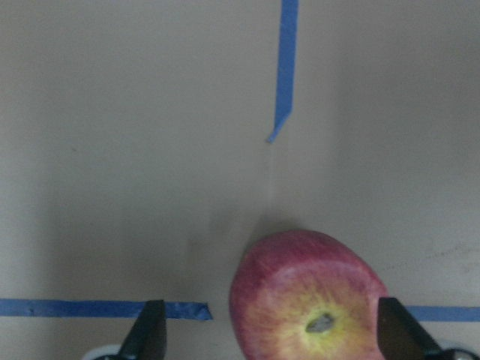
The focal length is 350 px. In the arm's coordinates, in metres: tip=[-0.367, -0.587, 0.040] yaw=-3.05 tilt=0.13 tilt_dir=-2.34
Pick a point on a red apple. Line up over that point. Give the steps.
Red apple: pixel (304, 292)
Where the gripper would land: (268, 306)
Gap right in the picture ≈ 0.015 m
Gap up in the picture ≈ 0.009 m
Picture right, in the arm's axes = (cos(yaw), sin(yaw)) = (cos(-3.05), sin(-3.05)) = (-0.996, -0.091)
Picture up, in the arm's axes = (-sin(yaw), cos(yaw)) = (0.091, -0.996)
Move = gap right · picture right + gap up · picture up = 0.015 · (-0.996, -0.091) + 0.009 · (0.091, -0.996) = (-0.014, -0.010) m
Target = tip + move = (-0.367, -0.587) + (-0.014, -0.010) = (-0.381, -0.597) m
Length of the move = √((-0.014)² + (-0.010)²) = 0.017 m
Lined up before moving (within 0.02 m)? 0.017 < 0.02, so yes
